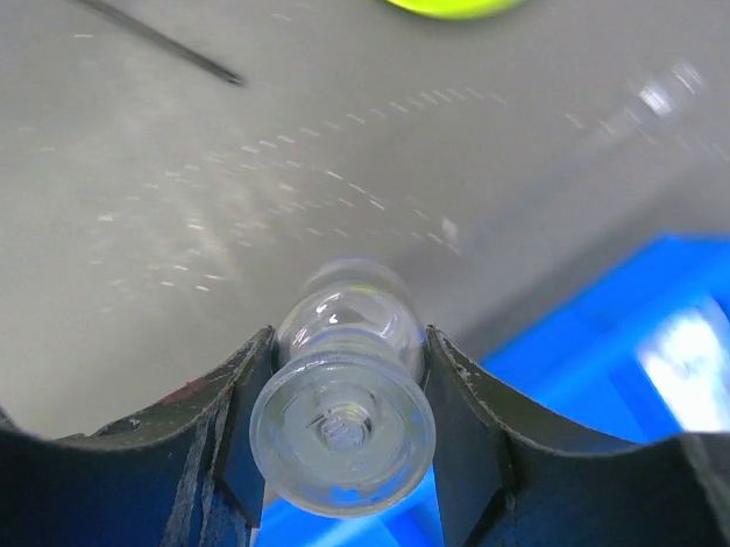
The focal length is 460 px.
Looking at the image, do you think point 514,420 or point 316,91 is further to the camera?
point 316,91

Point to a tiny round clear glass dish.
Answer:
(344, 430)

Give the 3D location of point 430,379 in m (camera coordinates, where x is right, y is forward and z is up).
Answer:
(0.019, 0.130, -0.030)

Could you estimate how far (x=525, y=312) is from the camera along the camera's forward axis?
304mm

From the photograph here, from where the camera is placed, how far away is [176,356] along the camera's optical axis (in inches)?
11.81

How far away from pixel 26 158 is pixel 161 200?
88 millimetres

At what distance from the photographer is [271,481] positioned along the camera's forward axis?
0.103 meters

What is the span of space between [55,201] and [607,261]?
362 millimetres

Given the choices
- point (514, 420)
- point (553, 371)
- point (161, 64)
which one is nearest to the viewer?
point (514, 420)

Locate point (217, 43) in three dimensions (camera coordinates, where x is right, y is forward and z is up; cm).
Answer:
(-9.2, 28.3, 14.3)

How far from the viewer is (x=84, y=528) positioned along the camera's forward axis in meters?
0.046

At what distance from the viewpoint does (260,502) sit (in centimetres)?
11.2

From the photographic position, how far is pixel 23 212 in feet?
0.947

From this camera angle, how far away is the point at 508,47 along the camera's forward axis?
0.945ft

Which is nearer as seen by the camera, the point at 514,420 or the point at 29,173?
the point at 514,420

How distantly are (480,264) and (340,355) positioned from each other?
21.9cm

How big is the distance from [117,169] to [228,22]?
0.115 meters

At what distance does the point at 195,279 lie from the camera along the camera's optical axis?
0.296 m
